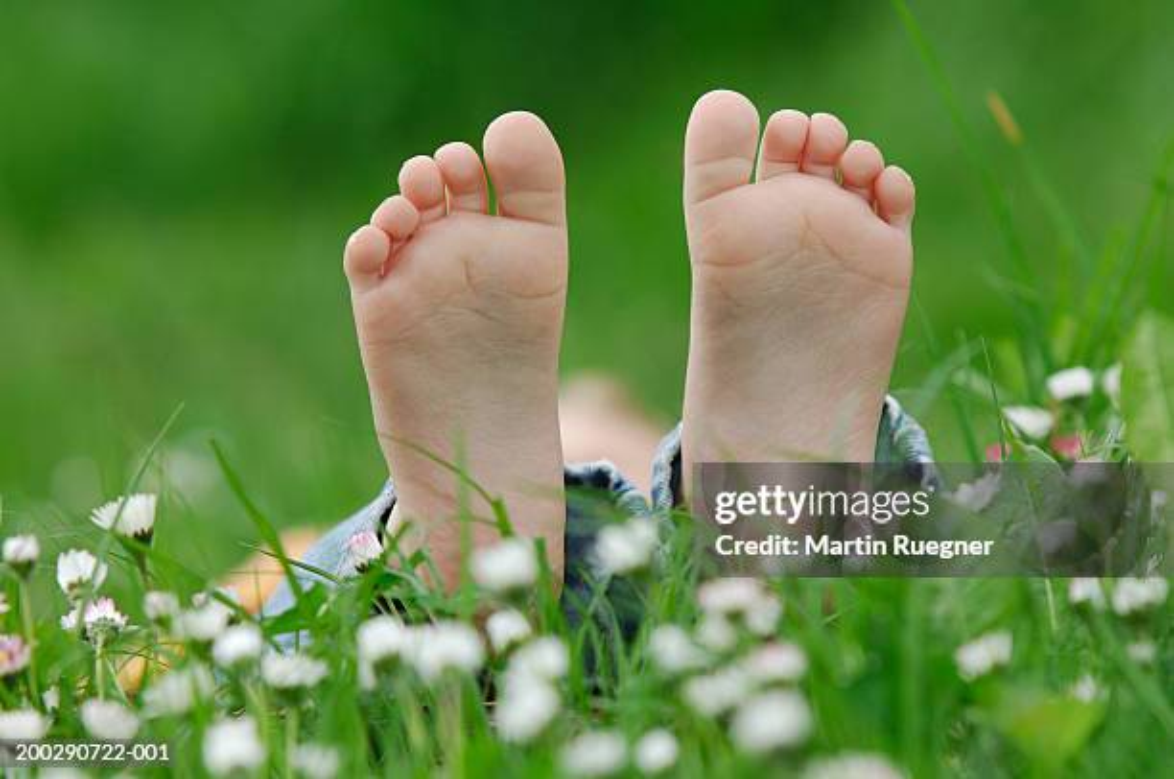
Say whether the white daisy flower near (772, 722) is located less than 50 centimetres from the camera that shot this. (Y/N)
N

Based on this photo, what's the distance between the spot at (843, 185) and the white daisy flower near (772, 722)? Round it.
37 centimetres

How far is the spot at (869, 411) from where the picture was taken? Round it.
102 centimetres

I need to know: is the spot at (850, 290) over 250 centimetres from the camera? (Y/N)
N

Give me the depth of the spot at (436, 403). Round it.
101 centimetres

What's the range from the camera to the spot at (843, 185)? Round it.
105 centimetres

